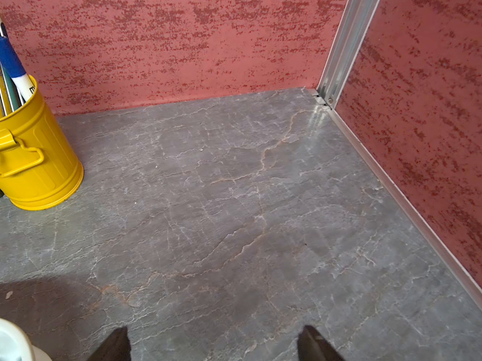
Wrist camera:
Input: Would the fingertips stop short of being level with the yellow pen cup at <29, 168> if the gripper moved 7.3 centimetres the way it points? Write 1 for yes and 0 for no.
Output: 1
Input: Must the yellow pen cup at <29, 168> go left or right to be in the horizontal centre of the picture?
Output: Right.
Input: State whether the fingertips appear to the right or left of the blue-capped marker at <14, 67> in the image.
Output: Right.
